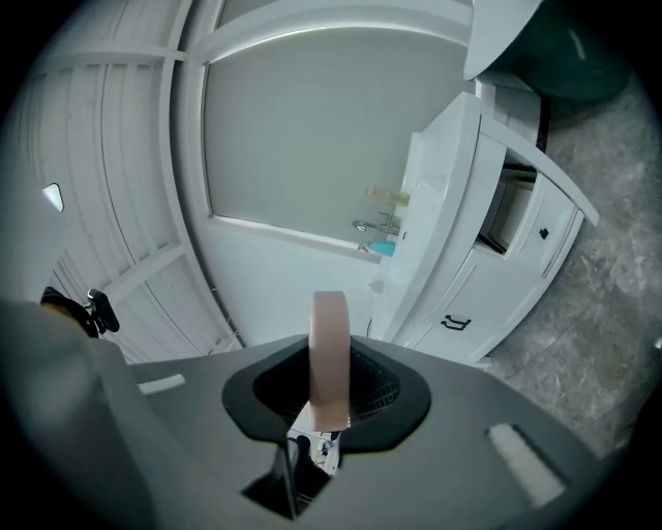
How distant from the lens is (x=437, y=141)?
38.0 cm

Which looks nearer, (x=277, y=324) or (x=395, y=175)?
(x=395, y=175)

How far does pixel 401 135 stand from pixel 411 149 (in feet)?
0.520

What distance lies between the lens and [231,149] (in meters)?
0.958

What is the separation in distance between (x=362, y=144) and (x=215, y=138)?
1229mm

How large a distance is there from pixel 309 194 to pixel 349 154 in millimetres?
367

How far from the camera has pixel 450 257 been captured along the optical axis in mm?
384

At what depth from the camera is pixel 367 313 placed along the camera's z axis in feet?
4.105

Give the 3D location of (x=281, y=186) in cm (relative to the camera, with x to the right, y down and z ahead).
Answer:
(-37.4, -54.8, 104.3)

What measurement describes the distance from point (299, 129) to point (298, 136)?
0.041 metres

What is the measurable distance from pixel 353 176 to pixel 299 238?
577 millimetres

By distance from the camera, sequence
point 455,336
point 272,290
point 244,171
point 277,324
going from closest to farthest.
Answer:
point 455,336 < point 244,171 < point 272,290 < point 277,324

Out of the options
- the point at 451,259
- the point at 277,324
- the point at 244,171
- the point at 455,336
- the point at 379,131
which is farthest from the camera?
the point at 277,324

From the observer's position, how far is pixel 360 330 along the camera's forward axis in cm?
140.1

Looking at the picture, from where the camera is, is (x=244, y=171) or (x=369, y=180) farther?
(x=244, y=171)

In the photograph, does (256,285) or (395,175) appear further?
(256,285)

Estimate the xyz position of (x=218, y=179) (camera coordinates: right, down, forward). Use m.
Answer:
(-1.034, -0.746, 1.128)

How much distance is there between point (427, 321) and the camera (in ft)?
1.718

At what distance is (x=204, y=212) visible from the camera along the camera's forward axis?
1283 millimetres

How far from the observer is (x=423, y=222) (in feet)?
1.538

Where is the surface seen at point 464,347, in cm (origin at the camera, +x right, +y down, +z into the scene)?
(60.9, 39.4, 54.0)

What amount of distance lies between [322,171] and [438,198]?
0.781 meters

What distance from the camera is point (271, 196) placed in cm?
110.0
